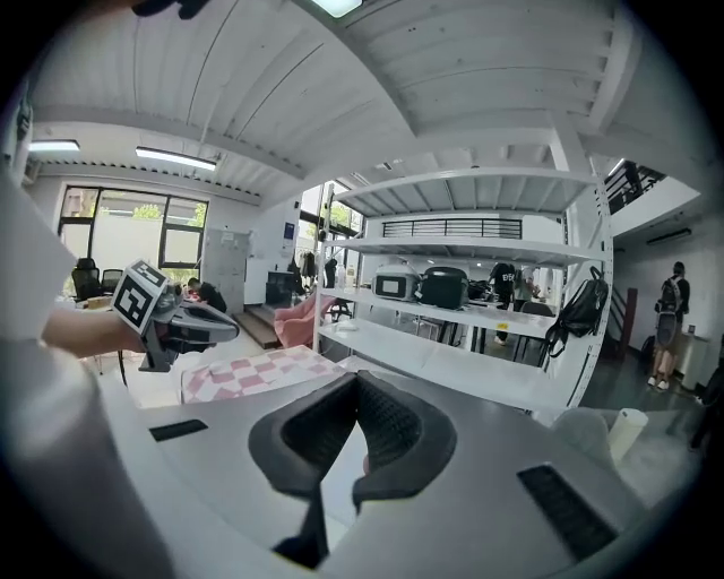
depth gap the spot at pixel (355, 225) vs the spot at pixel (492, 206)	5.05 metres
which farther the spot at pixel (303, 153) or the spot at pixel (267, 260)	the spot at pixel (267, 260)
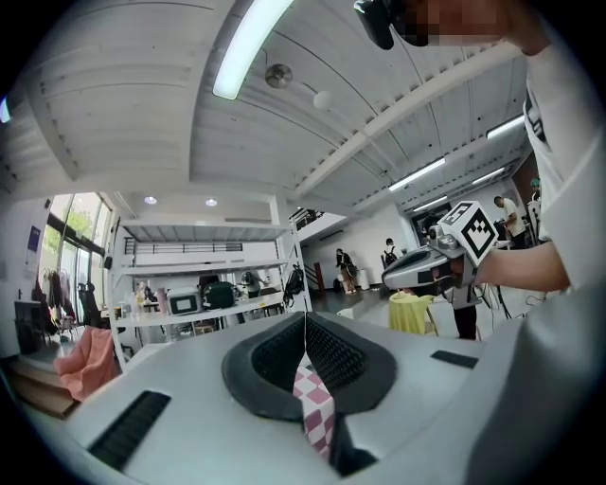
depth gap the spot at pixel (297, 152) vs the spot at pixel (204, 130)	0.72 metres
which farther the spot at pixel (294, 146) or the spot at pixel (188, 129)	the spot at pixel (294, 146)
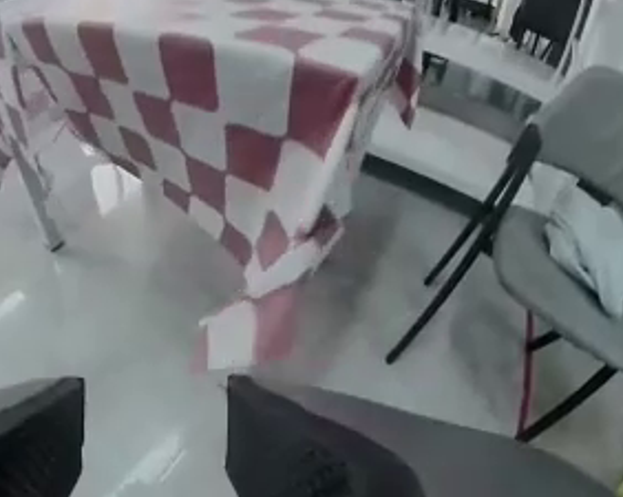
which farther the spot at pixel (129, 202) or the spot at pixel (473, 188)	the spot at pixel (473, 188)
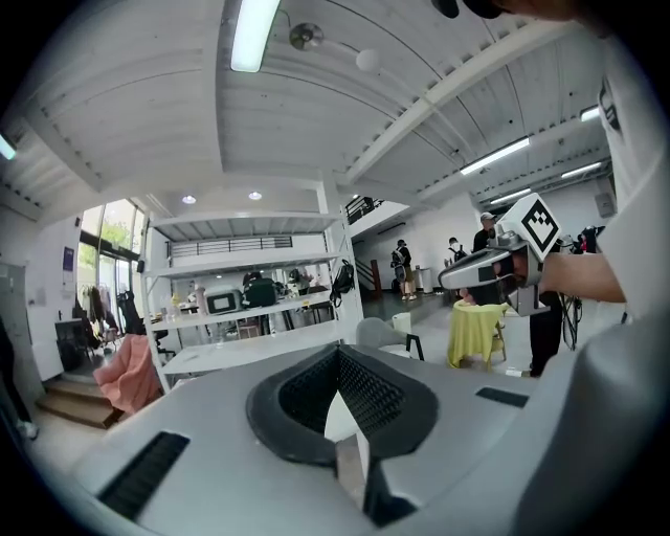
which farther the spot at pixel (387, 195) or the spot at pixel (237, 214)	the spot at pixel (387, 195)
